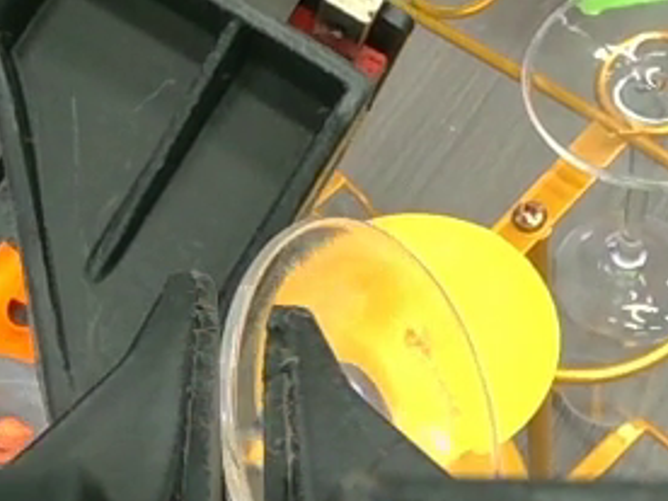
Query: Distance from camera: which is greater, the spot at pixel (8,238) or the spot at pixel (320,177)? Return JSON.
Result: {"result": "spot at pixel (8,238)"}
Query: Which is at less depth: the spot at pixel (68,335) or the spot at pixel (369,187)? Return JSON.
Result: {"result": "spot at pixel (68,335)"}
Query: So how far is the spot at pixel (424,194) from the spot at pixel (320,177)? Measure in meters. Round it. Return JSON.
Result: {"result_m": 0.54}
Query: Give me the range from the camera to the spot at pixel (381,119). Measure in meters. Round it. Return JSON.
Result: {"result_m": 0.75}
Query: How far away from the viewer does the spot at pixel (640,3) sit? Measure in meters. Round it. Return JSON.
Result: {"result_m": 0.32}
